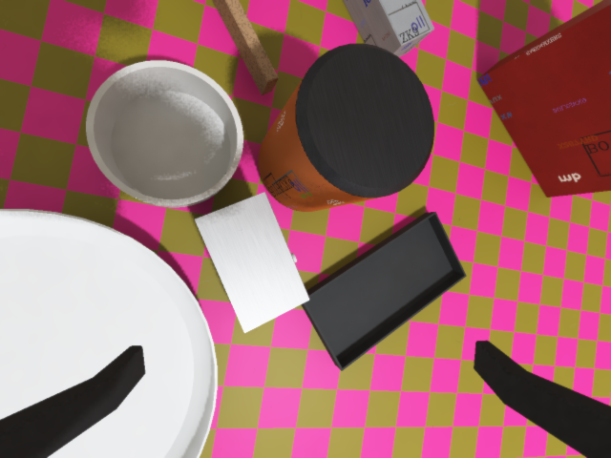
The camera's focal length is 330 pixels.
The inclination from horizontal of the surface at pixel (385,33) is 90 deg.
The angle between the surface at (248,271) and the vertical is 90 deg.
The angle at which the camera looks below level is 72 deg.
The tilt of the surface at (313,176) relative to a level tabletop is 90 deg.
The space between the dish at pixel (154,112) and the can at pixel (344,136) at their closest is 0.014 m.
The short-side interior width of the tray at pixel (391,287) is 0.061 m.
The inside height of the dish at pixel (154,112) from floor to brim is 0.031 m.
